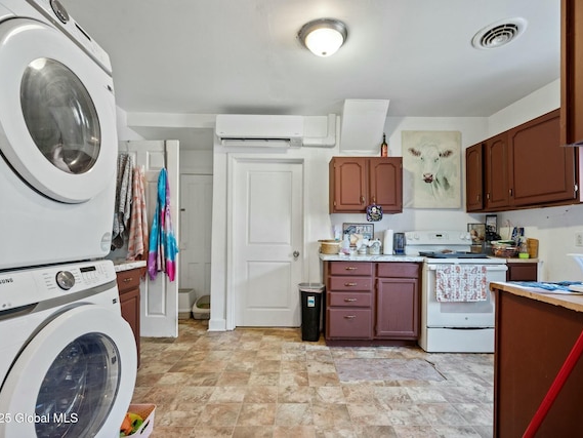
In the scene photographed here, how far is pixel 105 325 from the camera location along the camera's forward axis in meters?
0.99

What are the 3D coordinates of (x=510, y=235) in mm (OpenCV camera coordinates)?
(2293, 171, 2771)

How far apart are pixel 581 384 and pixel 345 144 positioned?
2717 millimetres

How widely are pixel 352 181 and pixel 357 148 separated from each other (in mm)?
496

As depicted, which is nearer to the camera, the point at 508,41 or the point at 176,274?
the point at 508,41

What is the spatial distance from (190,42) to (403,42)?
4.94ft

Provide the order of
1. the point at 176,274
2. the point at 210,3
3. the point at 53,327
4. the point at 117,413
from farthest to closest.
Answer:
the point at 176,274
the point at 210,3
the point at 117,413
the point at 53,327

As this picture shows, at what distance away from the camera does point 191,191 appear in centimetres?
395

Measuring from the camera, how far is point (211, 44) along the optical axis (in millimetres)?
1986

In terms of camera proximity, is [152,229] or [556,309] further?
[152,229]

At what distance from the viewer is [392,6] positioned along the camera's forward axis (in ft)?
5.20

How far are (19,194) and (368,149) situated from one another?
2.99 metres

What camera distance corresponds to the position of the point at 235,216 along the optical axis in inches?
129

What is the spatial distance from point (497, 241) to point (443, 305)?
955 mm

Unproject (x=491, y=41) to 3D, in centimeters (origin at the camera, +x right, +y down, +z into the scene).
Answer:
(138, -123, 184)

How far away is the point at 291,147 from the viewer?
3203mm

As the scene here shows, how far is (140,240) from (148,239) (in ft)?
0.37

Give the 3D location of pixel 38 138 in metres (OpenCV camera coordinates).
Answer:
(-0.79, -0.25, 0.89)

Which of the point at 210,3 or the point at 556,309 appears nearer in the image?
the point at 556,309

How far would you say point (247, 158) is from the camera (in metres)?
3.23

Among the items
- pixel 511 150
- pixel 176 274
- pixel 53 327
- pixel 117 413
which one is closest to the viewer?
pixel 53 327

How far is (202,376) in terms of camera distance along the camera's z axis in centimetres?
213

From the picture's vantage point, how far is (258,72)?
2332mm
